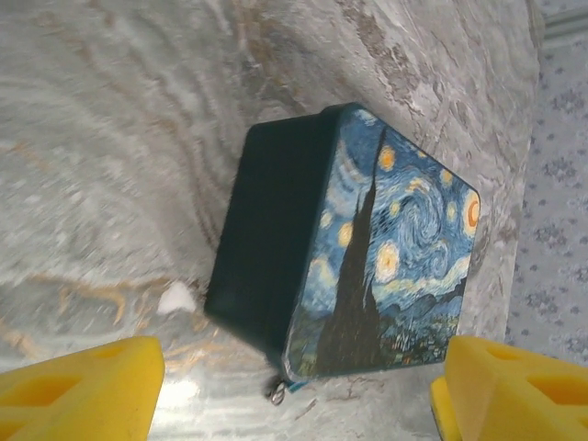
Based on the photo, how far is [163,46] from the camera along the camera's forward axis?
0.18 metres

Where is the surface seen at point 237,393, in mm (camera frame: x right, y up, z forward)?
(-39, -110, 229)

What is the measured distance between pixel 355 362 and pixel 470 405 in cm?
10.7

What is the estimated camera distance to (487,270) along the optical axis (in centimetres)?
50.7

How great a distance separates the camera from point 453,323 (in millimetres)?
262

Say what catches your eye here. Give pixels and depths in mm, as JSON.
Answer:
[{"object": "box", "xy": [276, 231], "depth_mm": 172}, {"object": "padlock", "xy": [279, 394], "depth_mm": 254}]

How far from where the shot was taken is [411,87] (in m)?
0.33

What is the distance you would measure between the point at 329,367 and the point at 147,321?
9.5 cm

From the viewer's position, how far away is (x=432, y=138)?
1.197ft

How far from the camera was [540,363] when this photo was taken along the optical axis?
0.07 m

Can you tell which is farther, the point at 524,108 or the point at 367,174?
the point at 524,108

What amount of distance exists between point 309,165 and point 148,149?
8.0cm

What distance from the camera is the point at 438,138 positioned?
1.227 feet

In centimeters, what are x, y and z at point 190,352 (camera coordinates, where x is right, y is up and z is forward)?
(-6.1, -7.4, 20.3)

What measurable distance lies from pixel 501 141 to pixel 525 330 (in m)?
0.36

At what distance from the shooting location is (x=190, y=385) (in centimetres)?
20.5

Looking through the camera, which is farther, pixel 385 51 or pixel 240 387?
pixel 385 51

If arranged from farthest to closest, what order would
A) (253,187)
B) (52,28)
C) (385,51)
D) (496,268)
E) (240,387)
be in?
(496,268)
(385,51)
(240,387)
(253,187)
(52,28)
